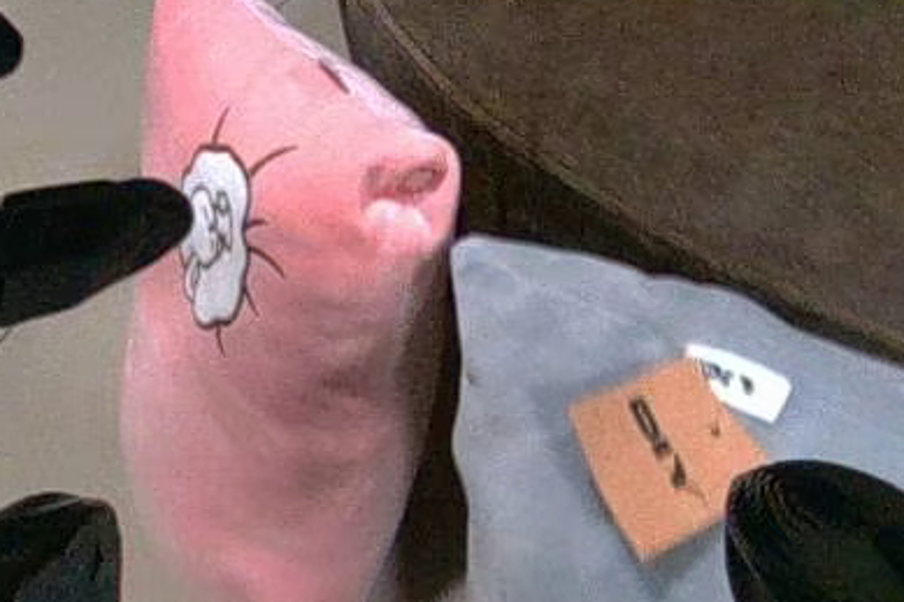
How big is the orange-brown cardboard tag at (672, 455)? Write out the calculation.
Real size ≈ 4.3 cm
Opposite edges: (635, 380), (708, 526)
Apparent size = √((708 - 635)² + (526 - 380)²) = 163 px
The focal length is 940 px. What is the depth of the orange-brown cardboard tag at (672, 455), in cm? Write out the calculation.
Depth = focal length · real size / apparent size = 940 · 4.3 / 163 = 24.8 cm
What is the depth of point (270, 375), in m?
0.423
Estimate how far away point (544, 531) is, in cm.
26.4
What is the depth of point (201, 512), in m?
0.499
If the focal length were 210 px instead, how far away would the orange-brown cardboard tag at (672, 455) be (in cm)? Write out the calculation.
Depth = focal length · real size / apparent size = 210 · 4.3 / 163 = 5.5 cm
